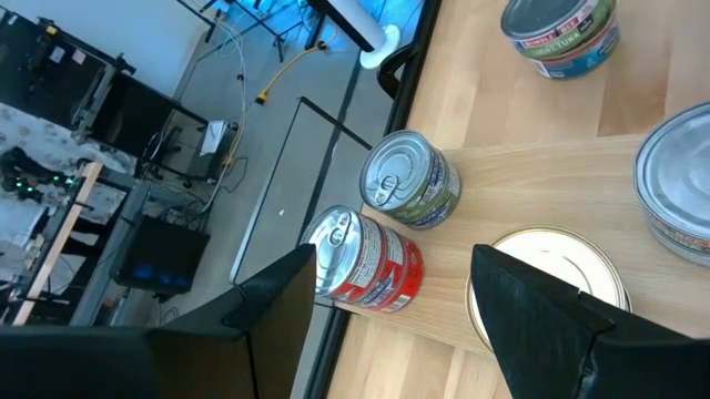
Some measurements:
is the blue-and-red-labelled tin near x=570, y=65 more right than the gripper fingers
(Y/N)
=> Y.
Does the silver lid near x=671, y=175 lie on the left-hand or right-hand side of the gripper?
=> right
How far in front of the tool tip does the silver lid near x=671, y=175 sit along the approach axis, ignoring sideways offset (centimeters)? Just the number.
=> 10.0
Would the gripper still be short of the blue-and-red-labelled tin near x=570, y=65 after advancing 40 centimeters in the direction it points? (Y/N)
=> N.
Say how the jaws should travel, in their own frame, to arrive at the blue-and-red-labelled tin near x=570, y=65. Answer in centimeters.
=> 20.4 to the right; 6.3 up; 29.0 forward
